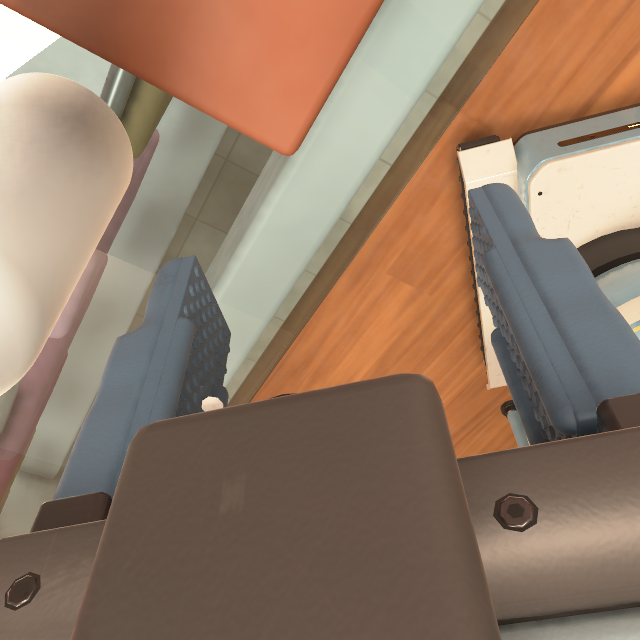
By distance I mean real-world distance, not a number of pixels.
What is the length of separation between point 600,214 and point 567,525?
119.5cm

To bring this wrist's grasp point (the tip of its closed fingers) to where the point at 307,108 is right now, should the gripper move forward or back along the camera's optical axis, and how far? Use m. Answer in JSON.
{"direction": "forward", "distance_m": 0.064}

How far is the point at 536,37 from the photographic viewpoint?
1121 millimetres

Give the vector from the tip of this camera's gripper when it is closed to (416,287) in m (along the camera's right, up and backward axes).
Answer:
(0.235, 0.067, -1.317)

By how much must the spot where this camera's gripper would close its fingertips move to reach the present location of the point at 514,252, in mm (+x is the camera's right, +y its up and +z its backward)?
(34, -1, 38)

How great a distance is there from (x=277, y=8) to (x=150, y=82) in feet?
0.175

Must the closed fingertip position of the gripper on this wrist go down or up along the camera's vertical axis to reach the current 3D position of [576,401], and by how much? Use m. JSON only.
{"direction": "down", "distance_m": 0.026}

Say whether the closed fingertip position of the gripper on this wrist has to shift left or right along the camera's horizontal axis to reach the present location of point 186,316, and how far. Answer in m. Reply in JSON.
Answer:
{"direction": "left", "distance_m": 0.036}

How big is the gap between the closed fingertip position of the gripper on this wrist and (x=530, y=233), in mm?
52

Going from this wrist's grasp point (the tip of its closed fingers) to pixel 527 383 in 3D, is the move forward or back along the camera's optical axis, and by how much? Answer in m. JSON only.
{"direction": "back", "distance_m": 0.039}

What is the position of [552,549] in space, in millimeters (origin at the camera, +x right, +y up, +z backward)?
(24, -24, -61)

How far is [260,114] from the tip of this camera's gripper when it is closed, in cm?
9.5

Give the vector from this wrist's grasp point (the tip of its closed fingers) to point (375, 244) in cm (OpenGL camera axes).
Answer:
(12.6, 16.4, -123.7)

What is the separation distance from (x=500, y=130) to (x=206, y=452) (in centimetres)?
130.3

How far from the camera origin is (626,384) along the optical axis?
0.087 metres

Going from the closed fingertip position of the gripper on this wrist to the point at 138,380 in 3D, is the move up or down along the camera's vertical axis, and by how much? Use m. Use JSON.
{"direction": "down", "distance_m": 0.026}

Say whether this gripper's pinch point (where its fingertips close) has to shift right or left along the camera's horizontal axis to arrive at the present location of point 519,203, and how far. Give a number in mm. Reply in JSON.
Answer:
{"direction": "right", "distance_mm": 40}

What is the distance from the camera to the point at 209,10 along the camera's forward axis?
20.0 cm

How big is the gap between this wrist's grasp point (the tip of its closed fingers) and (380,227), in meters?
1.233

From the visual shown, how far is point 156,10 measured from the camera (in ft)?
0.657
